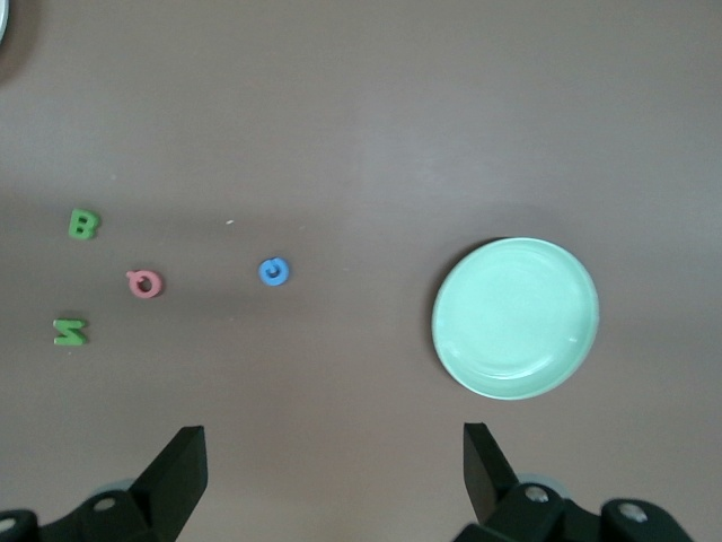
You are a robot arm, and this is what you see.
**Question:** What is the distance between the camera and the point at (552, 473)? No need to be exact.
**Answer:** 58 centimeters.

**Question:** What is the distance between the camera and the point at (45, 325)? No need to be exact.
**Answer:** 50 centimeters.

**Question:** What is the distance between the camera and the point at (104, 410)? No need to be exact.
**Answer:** 52 centimeters.

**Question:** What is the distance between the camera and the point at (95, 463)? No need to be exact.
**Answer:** 53 centimeters.

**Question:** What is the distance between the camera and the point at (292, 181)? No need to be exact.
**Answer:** 49 centimeters.

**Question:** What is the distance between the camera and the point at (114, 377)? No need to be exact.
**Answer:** 52 centimeters.

